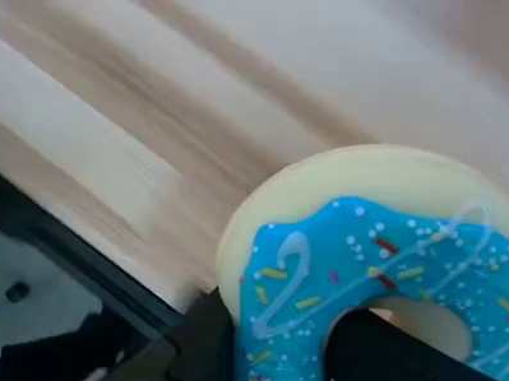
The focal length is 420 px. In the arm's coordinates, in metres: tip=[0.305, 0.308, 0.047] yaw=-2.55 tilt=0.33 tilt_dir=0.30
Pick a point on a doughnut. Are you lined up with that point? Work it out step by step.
Doughnut: pixel (388, 306)
Where the gripper would land: (277, 302)
Error right in the image ≈ 0.027 m
Error up in the image ≈ 0.010 m
Image right, in the arm's axes = (cos(yaw), sin(yaw)) = (cos(-2.55), sin(-2.55)) = (-0.830, -0.558)
Image up, in the arm's axes = (-sin(yaw), cos(yaw)) = (0.558, -0.830)
Move = error right × image right + error up × image up = 0.027 × (-0.830, -0.558) + 0.010 × (0.558, -0.830) = (-0.017, -0.023) m
New position = tip + move = (0.305, 0.308) + (-0.017, -0.023) = (0.288, 0.285) m
Distance to move = √((-0.017)² + (-0.023)²) = 0.029 m
Lined up (within 0.02 m)? 0.029 ≥ 0.02, so no
